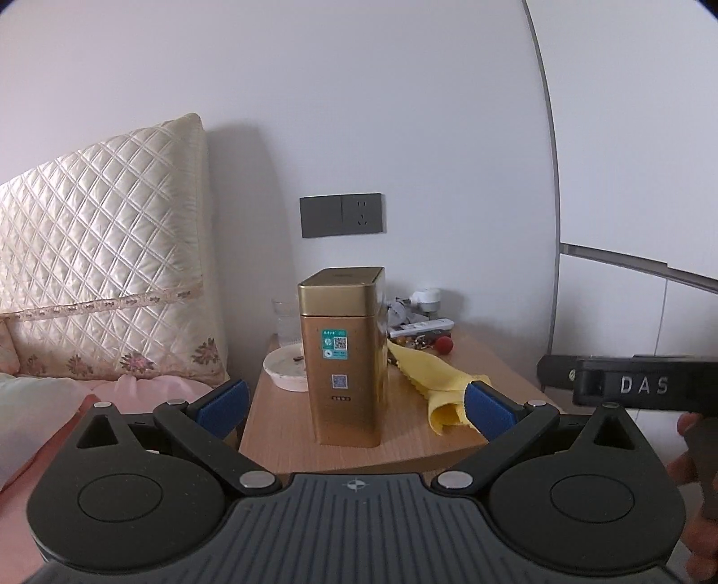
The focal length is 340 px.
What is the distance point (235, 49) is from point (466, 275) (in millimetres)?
753

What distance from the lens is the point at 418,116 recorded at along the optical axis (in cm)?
65.1

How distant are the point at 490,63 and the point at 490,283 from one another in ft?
1.829

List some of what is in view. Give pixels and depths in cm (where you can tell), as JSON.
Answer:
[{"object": "tall gold tin container", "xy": [343, 360], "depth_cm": 30.8}, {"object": "white dish", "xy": [285, 366]}, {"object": "wooden nightstand", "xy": [287, 431], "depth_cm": 37.5}, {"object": "quilted headboard", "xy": [103, 252], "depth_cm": 49.8}, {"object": "glass", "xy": [283, 319]}, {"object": "yellow cloth", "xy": [438, 382], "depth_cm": 41.5}]

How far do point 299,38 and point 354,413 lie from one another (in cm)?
74.6

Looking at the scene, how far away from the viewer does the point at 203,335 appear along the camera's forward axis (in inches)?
23.06

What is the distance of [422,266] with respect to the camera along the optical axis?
2.422 feet

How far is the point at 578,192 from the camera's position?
633 mm

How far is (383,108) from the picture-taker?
0.639 meters

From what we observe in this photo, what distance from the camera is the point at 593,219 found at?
60.2 centimetres

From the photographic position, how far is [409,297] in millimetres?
752

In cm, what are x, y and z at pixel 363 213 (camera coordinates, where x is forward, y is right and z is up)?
(69.1, 0.8, 18.0)

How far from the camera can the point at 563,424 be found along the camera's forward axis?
0.080 metres

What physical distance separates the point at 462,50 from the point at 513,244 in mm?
496

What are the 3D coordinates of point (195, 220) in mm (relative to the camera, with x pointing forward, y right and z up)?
(554, -301, 146)

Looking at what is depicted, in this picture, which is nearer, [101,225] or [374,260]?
[101,225]

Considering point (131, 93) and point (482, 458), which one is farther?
point (131, 93)

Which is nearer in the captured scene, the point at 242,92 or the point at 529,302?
the point at 242,92
